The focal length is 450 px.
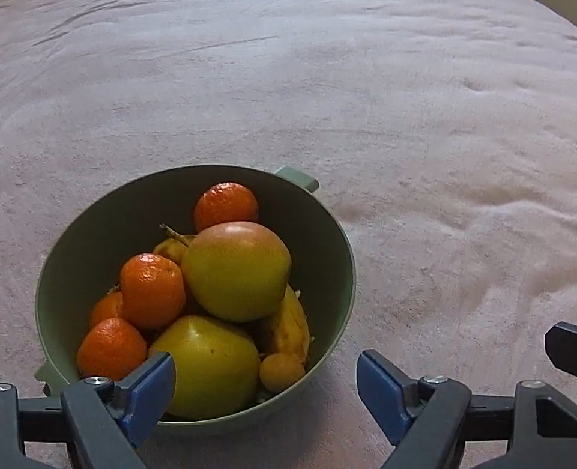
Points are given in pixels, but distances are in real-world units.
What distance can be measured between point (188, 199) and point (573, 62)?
2.859 ft

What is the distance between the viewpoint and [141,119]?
51.8 centimetres

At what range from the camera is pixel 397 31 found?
75.1 cm

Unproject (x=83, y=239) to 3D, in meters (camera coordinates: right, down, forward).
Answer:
(-0.141, 0.003, 0.288)

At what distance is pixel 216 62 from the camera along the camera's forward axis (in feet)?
2.081

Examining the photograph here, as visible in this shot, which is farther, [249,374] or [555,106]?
[555,106]

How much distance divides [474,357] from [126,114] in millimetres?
473

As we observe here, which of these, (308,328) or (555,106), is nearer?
(308,328)

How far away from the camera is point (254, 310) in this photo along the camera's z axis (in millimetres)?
263

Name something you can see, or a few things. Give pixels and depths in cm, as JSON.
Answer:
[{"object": "top apple", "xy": [238, 271], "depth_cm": 25.8}]

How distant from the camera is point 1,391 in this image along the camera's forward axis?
81 mm

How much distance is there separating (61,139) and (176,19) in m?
0.440

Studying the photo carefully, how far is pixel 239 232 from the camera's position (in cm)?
27.1

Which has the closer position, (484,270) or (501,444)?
(501,444)

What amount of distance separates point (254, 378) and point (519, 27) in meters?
1.018

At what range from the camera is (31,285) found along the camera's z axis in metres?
0.331

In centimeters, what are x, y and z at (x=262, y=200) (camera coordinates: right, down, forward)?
(-1.9, -2.5, 32.5)

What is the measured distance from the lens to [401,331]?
317mm
